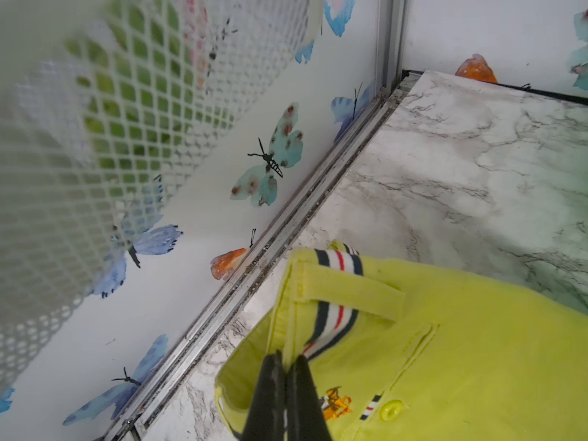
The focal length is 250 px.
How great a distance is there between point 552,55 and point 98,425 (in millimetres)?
753

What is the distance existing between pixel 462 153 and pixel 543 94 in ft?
0.488

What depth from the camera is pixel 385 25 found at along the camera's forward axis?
1.234 ft

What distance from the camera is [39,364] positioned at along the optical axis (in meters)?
0.233

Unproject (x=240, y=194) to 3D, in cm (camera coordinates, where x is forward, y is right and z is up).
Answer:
(34.0, -7.6, 3.3)

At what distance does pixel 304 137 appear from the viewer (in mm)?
386

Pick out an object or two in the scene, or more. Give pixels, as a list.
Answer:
- waistband [333,321]

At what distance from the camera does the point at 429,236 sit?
0.312 m

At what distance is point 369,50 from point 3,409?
23.98 inches

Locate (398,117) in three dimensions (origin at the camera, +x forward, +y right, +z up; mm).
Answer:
(394, 160, 148)

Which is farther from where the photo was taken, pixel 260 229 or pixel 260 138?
pixel 260 229

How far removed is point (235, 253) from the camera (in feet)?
1.257

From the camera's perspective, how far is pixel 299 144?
1.261ft

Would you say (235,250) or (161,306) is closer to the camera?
(161,306)

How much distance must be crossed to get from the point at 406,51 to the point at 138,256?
0.486 m

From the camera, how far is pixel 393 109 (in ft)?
1.364

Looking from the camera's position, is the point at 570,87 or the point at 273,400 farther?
the point at 570,87

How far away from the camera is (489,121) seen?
35.8 cm
